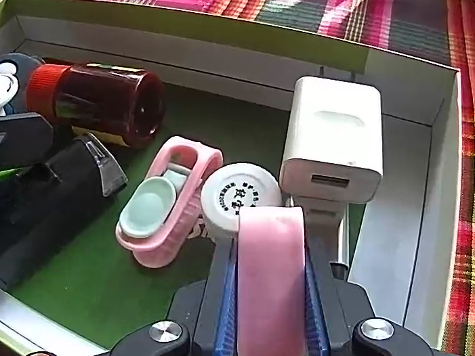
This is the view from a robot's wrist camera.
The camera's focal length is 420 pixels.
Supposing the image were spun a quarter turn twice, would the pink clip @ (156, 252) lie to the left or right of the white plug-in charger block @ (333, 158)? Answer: right
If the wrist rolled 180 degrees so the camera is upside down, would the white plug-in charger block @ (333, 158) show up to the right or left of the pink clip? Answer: left
